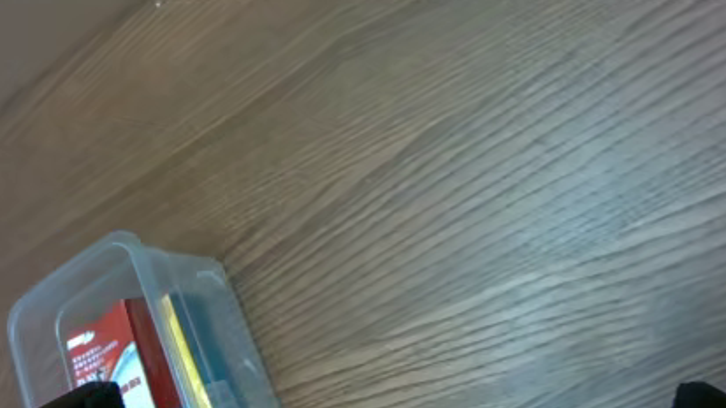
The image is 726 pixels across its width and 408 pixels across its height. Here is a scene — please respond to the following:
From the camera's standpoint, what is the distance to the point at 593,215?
351 mm

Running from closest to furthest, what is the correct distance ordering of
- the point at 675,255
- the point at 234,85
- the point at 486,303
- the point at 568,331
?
1. the point at 675,255
2. the point at 568,331
3. the point at 486,303
4. the point at 234,85

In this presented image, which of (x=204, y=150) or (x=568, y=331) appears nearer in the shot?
(x=568, y=331)

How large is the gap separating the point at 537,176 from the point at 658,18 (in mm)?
124

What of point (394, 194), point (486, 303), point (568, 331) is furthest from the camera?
point (394, 194)

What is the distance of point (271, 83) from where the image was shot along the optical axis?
18.56 inches

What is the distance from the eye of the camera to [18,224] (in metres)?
0.586

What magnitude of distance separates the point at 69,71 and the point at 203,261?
0.893ft

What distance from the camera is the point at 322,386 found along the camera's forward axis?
41.8 cm

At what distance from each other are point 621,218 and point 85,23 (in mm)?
528

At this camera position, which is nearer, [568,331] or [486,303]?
[568,331]

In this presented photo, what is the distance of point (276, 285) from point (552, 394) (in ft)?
0.707

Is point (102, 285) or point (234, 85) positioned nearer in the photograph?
point (102, 285)

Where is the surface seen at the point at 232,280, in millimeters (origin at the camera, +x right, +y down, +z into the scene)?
(-104, 62, 464)

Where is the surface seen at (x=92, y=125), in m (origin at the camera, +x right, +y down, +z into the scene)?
(-0.259, -0.075, 0.557)

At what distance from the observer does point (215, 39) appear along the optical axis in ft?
1.653

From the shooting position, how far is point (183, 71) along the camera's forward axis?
51.5cm

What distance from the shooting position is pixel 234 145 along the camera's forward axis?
0.480 meters

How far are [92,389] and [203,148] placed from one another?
16.63 inches

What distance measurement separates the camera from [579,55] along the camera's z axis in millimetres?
367

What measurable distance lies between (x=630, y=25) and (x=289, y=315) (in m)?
0.312

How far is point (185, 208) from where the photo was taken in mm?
495

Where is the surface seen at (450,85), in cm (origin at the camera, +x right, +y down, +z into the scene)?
(6.3, -8.4, 40.3)
